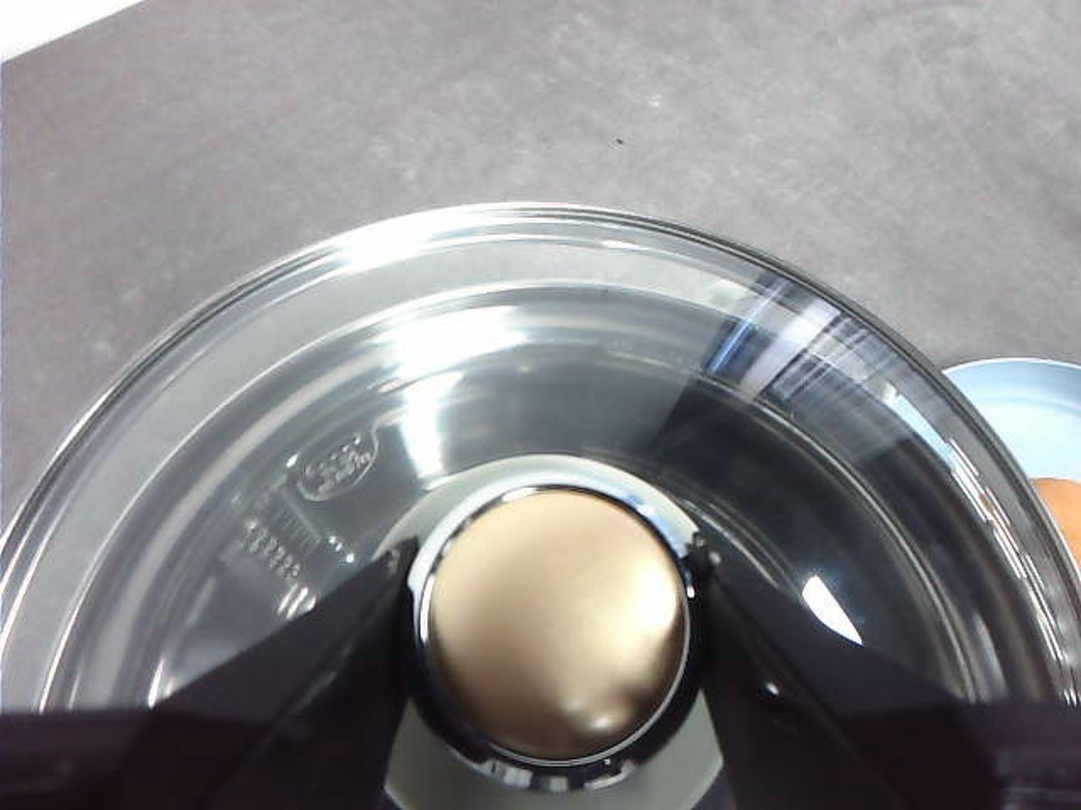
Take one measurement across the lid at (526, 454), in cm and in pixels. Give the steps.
Physical span ~ 19.6 cm
Edges: (58, 457), (1004, 451)
Span in the image = sqrt((1004 - 58)**2 + (457 - 451)**2) = 946 px
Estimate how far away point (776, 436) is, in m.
0.176
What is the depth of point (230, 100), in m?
0.464
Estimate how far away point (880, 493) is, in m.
0.168
